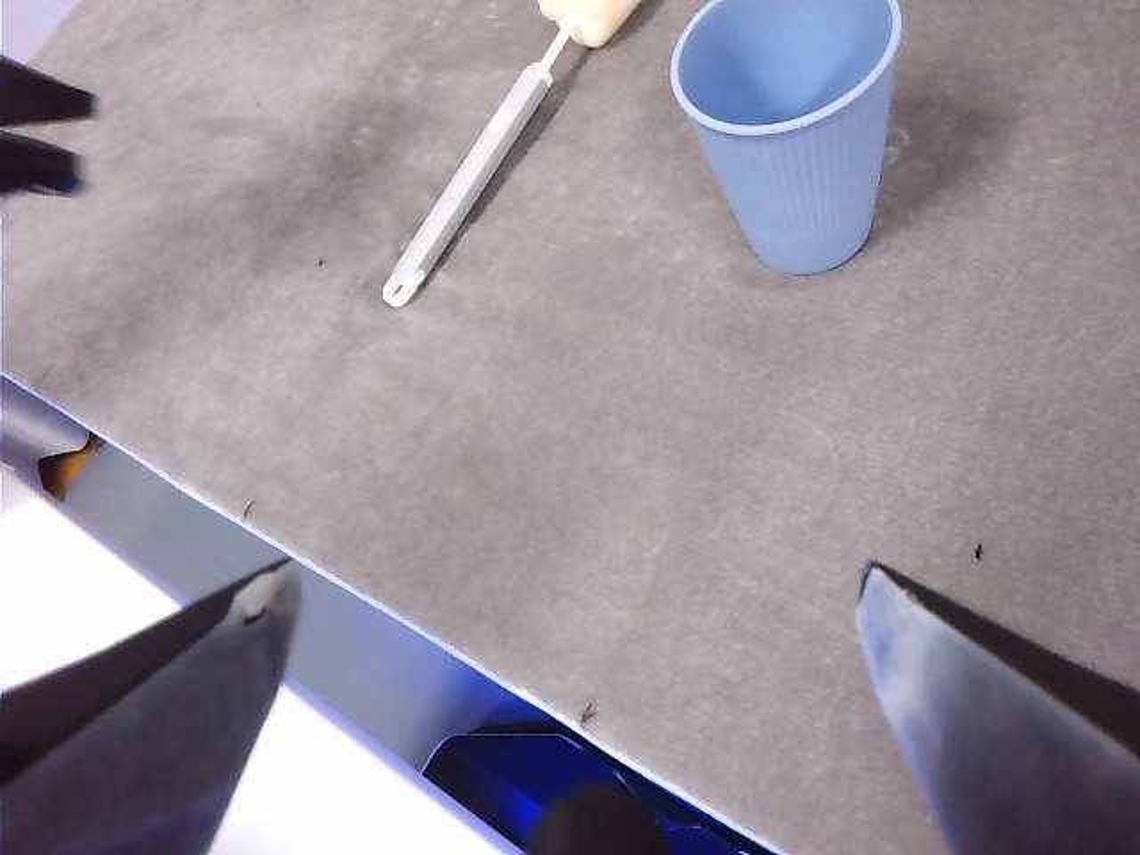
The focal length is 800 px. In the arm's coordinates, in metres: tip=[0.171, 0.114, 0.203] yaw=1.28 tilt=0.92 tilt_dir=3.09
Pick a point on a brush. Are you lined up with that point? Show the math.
Brush: at (472, 177)
Where the gripper would land if lowered vertically: (735, 748)
Offset right in the picture: about -0.122 m
Offset up in the picture: about 0.310 m
Picture right, in the arm's axes = (cos(yaw), sin(yaw)) = (cos(1.28), sin(1.28)) = (0.287, 0.958)
Picture up, in the arm's axes = (-sin(yaw), cos(yaw)) = (-0.958, 0.287)
Move = offset right * picture right + offset up * picture up = -0.122 * (0.287, 0.958) + 0.310 * (-0.958, 0.287) = (-0.332, -0.028) m
New position = tip + move = (0.171, 0.114) + (-0.332, -0.028) = (-0.161, 0.086) m
Distance to move = sqrt((-0.332)^2 + (-0.028)^2) = 0.333 m
Lined up (within 0.02 m)? 0.333 >= 0.02, so no
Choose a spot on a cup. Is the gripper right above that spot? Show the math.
Cup: at (795, 145)
Where the gripper would land if lowered vertically: (735, 748)
Offset right in the picture: about 0.050 m
Offset up in the picture: about 0.184 m
Picture right, in the arm's axes = (cos(yaw), sin(yaw)) = (cos(1.28), sin(1.28)) = (0.287, 0.958)
Picture up, in the arm's axes = (-sin(yaw), cos(yaw)) = (-0.958, 0.287)
Move = offset right * picture right + offset up * picture up = 0.050 * (0.287, 0.958) + 0.184 * (-0.958, 0.287) = (-0.162, 0.101) m
New position = tip + move = (0.171, 0.114) + (-0.162, 0.101) = (0.009, 0.215) m
Distance to move = sqrt((-0.162)^2 + 0.101^2) = 0.191 m
Lined up (within 0.02 m)? 0.191 >= 0.02, so no
